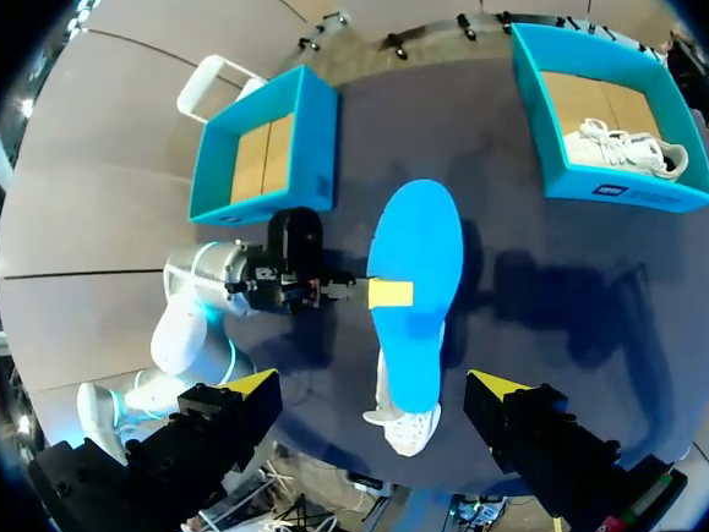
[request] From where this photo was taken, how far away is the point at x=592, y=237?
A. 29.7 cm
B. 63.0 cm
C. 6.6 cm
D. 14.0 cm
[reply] A.
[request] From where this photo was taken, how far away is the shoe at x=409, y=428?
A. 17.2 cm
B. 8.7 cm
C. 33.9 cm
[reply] C.
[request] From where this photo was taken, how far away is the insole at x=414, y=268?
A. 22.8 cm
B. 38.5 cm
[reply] A.
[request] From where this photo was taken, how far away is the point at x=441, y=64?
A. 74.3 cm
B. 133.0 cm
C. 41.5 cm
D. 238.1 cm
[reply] C.
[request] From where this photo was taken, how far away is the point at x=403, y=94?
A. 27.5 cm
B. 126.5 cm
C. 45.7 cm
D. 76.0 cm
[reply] C.
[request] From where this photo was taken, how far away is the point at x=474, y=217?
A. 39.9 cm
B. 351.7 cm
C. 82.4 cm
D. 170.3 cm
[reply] A.
